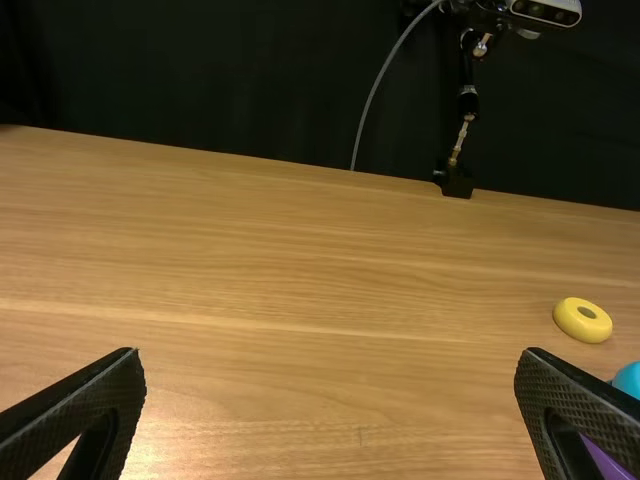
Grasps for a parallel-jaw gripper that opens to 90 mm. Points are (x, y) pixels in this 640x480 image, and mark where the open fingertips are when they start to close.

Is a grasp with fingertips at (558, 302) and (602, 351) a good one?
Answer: Yes

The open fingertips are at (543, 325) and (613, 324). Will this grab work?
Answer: Yes

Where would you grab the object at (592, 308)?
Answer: [[543, 303], [617, 347]]

